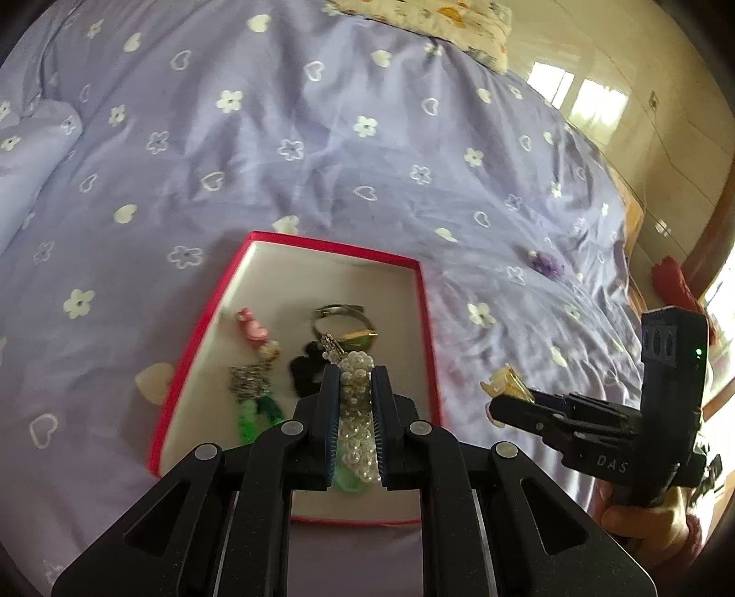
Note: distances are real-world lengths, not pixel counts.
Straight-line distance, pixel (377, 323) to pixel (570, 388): 0.291m.
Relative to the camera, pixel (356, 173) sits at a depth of 0.450m.
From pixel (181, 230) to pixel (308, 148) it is 0.251m.
